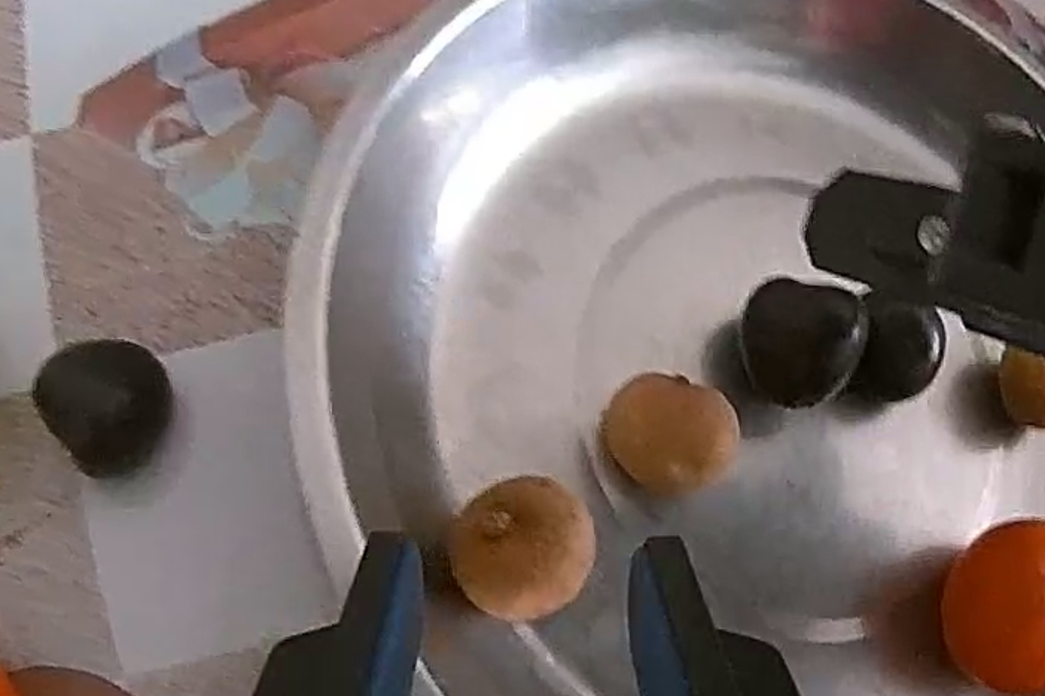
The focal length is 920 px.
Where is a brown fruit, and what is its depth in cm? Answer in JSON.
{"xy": [672, 430], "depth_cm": 17.3}
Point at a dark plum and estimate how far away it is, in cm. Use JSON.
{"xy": [103, 402], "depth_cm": 15.3}
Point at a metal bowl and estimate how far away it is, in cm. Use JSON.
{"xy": [381, 164], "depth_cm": 17.3}
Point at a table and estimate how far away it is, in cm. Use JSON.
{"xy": [143, 197], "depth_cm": 18.9}
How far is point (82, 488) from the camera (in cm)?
16.3
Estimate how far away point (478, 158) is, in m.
0.20
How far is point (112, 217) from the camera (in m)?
0.19
